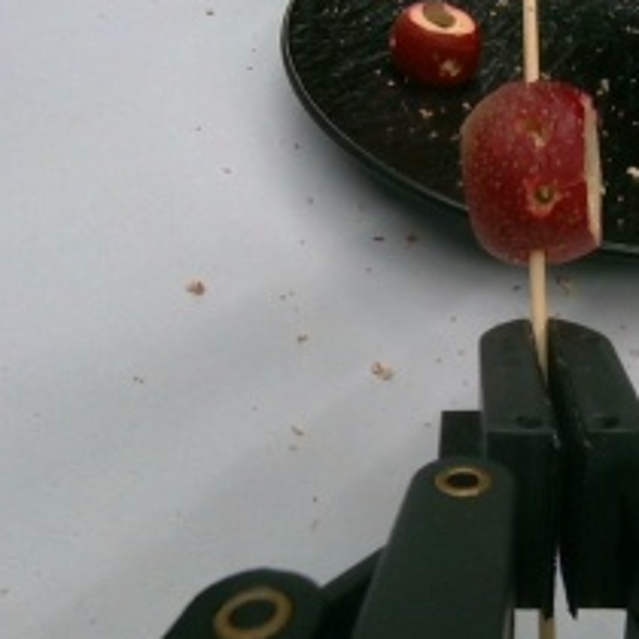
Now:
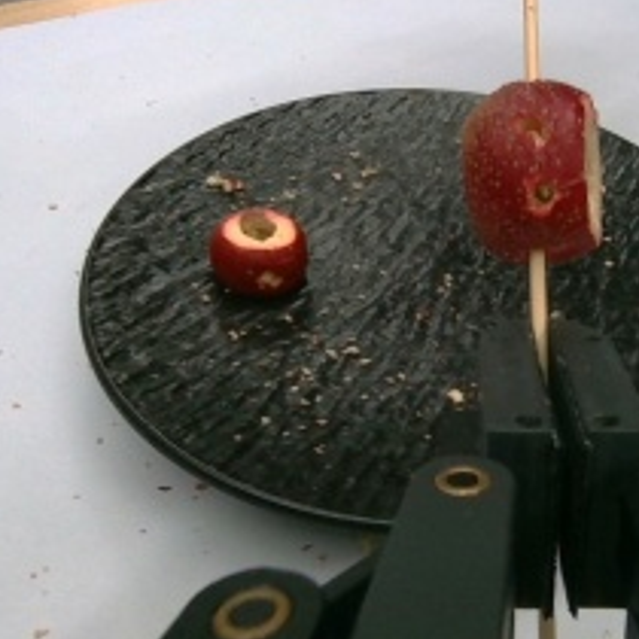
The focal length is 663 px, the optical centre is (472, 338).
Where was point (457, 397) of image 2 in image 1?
[635, 174]
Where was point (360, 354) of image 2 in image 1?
hidden
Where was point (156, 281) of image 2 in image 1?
[345, 63]
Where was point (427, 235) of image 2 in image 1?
[578, 48]
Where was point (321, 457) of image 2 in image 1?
hidden
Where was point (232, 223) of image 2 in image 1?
[416, 10]
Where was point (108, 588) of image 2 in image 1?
[350, 309]
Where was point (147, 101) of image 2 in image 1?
out of view
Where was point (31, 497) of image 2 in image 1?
[263, 240]
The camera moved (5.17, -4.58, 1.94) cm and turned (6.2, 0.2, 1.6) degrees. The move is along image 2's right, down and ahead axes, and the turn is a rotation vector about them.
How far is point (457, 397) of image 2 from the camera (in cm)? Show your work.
In image 1: (635, 174)
Lens distortion: small
Corrected for the turn = (635, 174) rotated by (-6.2, -0.2, -1.6) degrees = (626, 244)
Shift in x = 626 − 457 = 169 px
Pixels from centre = 626 − 472 = 154 px
Depth = (focal length × move right − pixels from centre × move ahead) / shift = (663 × 5.17 − 154 × 1.94) / 169 = (3427.71 − 298.76) / 169 = 3128.95 / 169 = 18.5 cm
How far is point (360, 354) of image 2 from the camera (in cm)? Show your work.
In image 1: hidden, so can't triangulate
Depth ≈ 19.4 cm
